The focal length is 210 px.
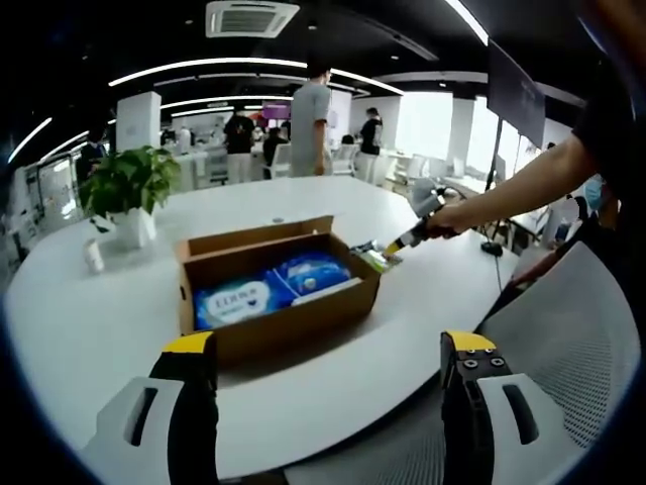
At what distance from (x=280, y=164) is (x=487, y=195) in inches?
107.44

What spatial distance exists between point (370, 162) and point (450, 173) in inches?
64.34

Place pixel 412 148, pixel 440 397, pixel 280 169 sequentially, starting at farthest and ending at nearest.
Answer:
pixel 412 148
pixel 280 169
pixel 440 397

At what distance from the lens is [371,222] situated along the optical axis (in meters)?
0.712

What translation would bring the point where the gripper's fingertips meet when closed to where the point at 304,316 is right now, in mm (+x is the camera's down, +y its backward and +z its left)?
(47, -140, 31)

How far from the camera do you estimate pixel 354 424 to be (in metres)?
0.182

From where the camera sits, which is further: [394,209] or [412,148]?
[412,148]

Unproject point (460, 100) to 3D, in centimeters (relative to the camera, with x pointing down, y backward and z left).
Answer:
(-330.0, -349.5, -306.9)

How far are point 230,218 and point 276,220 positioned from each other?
16.1cm

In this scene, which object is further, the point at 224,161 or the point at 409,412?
the point at 224,161

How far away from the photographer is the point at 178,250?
294mm

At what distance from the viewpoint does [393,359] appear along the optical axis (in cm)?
27.0

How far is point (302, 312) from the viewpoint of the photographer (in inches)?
10.18

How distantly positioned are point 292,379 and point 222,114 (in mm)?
6652

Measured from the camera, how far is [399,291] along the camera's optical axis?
16.12 inches

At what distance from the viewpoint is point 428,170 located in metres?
3.714

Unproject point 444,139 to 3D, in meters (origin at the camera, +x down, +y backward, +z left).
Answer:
(-2.442, -4.203, -2.764)

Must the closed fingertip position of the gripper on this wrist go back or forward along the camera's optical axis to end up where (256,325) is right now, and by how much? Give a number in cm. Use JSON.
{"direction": "forward", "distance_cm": 10.3}

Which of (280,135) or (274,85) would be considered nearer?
(280,135)

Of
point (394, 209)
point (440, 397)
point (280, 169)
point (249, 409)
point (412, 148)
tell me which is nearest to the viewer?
point (249, 409)

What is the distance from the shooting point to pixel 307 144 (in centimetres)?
150.1

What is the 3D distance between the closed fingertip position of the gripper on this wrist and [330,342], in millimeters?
201

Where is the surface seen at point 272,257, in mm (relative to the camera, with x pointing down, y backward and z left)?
(28, -374, 104)

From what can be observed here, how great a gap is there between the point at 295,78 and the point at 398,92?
2.816m

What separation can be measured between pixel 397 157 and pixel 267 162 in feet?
9.403

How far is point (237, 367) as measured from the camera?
23.8 cm

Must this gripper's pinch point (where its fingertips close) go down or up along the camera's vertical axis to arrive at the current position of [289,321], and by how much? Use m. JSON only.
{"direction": "down", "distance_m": 0.051}
